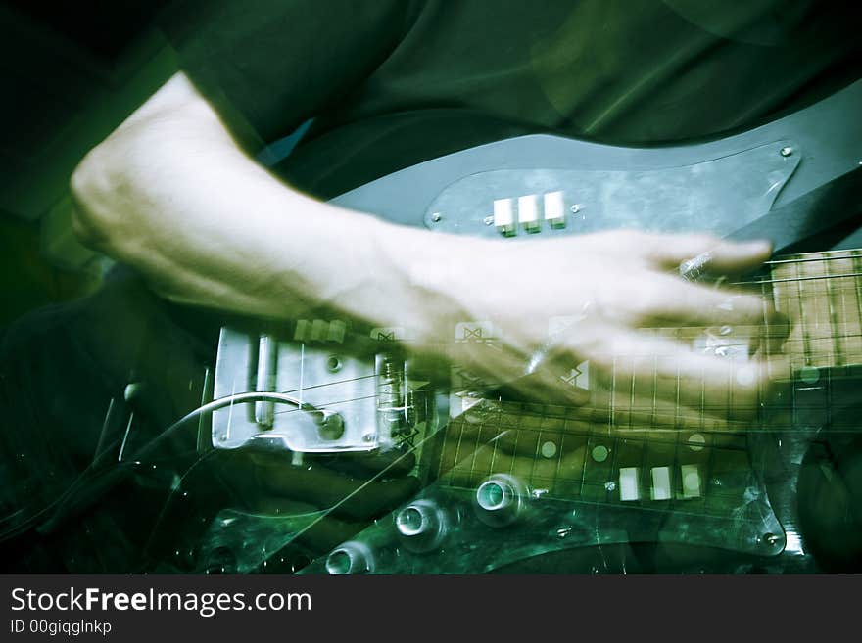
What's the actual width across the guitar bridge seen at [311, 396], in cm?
6.2 cm
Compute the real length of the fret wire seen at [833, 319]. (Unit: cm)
5.0 cm
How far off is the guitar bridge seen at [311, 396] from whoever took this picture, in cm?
59.7 cm
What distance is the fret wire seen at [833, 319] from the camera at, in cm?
54.8 cm
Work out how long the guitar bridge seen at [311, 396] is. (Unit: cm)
11.7 cm
